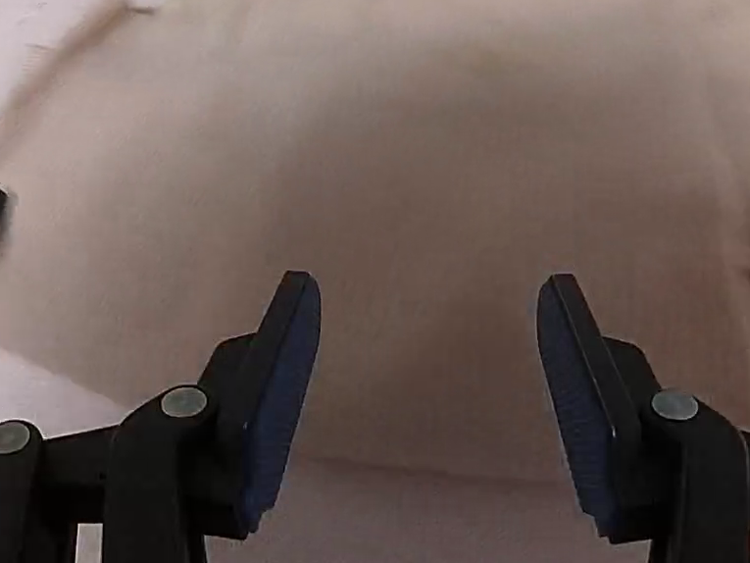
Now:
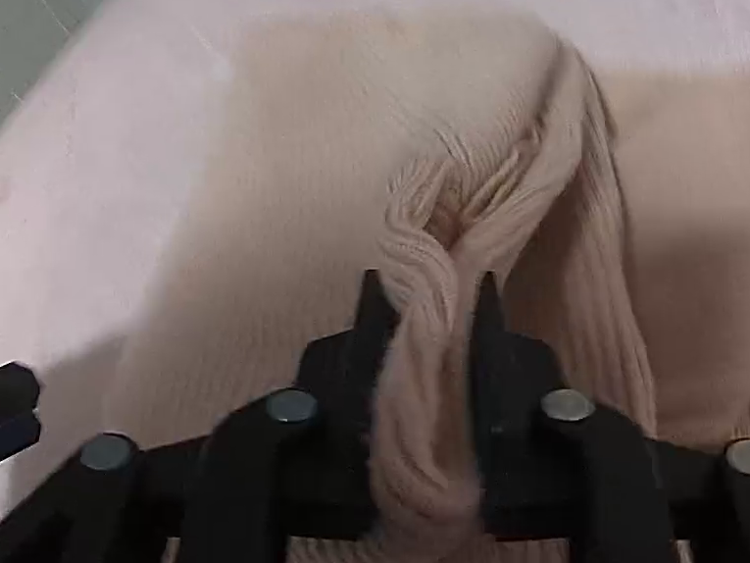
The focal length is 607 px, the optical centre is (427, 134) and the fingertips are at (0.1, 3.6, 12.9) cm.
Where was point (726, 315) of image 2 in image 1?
out of view
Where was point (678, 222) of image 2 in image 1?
[736, 101]
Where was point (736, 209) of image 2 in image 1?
out of view
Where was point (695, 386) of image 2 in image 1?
[739, 225]
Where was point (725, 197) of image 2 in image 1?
out of view
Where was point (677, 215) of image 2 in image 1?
[735, 96]
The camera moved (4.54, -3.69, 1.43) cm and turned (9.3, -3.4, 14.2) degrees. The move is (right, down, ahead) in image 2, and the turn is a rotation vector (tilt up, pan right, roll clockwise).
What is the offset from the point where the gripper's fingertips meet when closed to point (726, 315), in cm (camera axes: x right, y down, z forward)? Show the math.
Match in image 1: out of view, so can't triangulate
Depth ~ 14.2 cm
Right of the camera ~ 8.0 cm
Down from the camera ~ 4.8 cm
Offset = (right, down, depth) - fingertips = (8.0, 4.8, 14.2) - (0.1, 3.6, 12.9) = (7.9, 1.2, 1.3) cm
If I closed now, would that point be between the fingertips? no
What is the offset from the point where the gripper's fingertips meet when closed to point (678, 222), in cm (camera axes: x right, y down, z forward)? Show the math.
Match in image 1: (736, 101)
Lens distortion: too large to triangulate
Depth ~ 16.4 cm
Right of the camera ~ 7.3 cm
Down from the camera ~ 2.5 cm
Offset = (right, down, depth) - fingertips = (7.3, 2.5, 16.4) - (0.1, 3.6, 12.9) = (7.2, -1.1, 3.5) cm
If I closed now, would that point be between the fingertips? no
